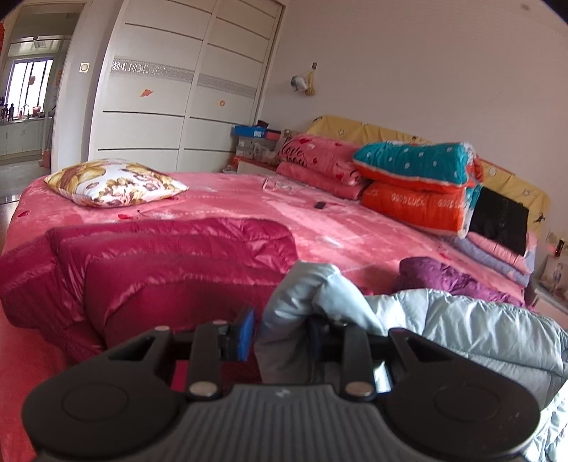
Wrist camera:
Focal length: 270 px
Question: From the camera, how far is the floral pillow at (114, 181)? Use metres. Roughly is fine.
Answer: 0.5 m

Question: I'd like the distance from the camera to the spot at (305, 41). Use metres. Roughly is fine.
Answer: 1.8 m

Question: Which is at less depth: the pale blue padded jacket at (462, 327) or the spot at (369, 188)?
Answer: the pale blue padded jacket at (462, 327)

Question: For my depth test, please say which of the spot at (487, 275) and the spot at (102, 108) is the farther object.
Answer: the spot at (102, 108)

